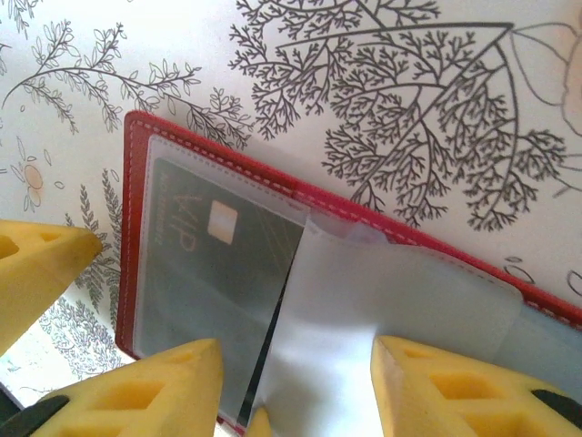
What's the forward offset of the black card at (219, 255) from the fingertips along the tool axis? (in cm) 2.3 cm
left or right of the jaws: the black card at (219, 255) left
